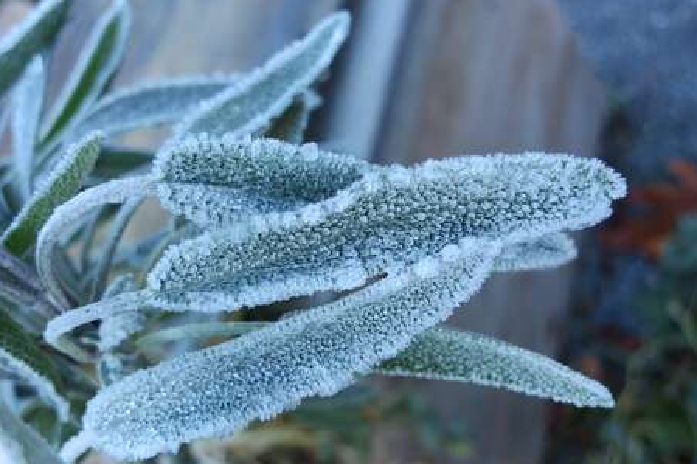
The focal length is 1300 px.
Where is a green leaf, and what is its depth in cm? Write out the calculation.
Pixel: (278, 360)
Opposite edges: (64, 453), (489, 270)
Span in the image = √((489 - 64)² + (453 - 270)²) = 463 px
Actual span ≈ 6.0 cm
Depth = focal length · actual span / span in the image = 1300 · 6.0 / 463 = 16.8 cm
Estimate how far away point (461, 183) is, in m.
0.159
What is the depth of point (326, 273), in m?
0.164
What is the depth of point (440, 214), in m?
0.160
